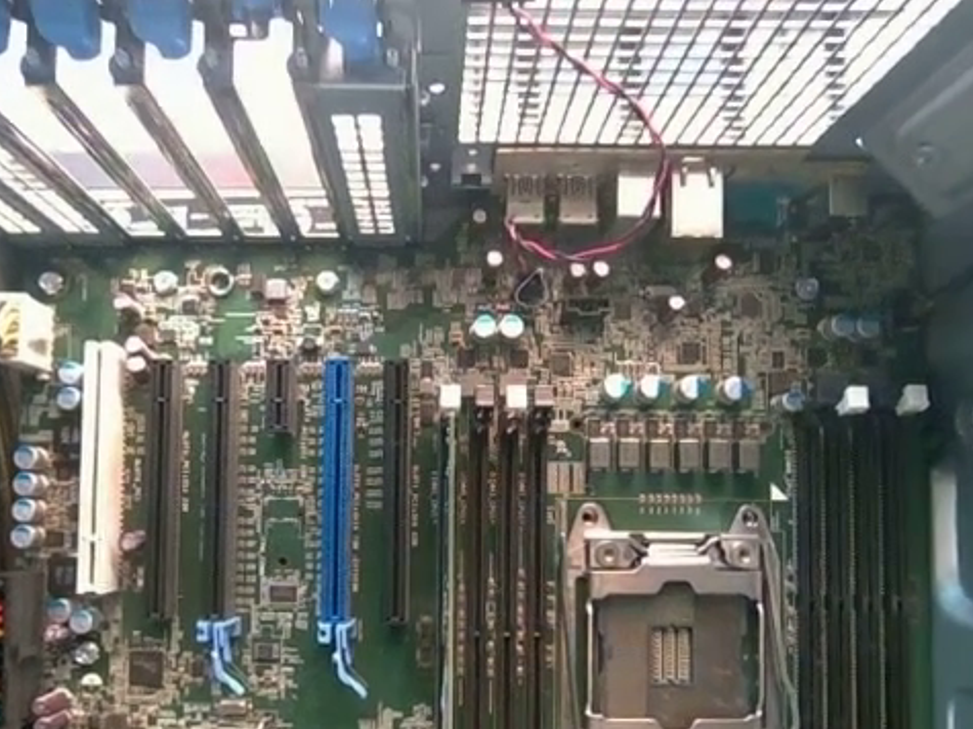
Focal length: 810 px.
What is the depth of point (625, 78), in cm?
21.5
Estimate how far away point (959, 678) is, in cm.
26.7
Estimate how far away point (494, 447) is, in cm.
28.4
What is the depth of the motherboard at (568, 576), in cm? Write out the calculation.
Real size ~ 30.7 cm
Endpoints: (51, 587), (927, 570)
Size in the image = sqrt((927 - 51)**2 + (587 - 570)**2) = 876 px
Distance = focal length * real size / size in the image = 810 * 30.7 / 876 = 28.4 cm
